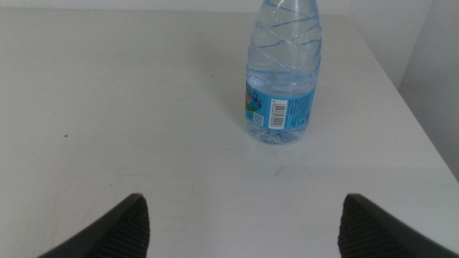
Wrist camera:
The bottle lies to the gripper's right.
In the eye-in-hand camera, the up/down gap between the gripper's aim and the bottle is 0.041 metres up.
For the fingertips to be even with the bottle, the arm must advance 0.157 metres.
